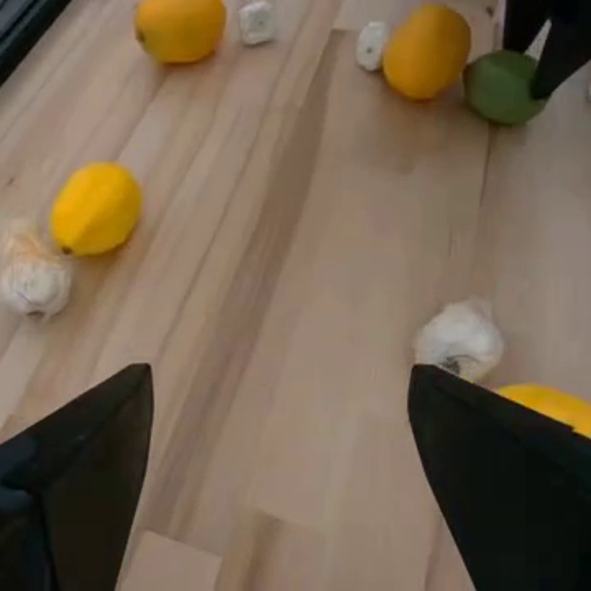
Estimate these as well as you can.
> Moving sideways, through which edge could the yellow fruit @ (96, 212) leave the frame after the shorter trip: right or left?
left
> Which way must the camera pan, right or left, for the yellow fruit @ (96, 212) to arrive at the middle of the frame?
left
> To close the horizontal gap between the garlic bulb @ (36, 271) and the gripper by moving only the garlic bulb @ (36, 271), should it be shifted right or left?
right
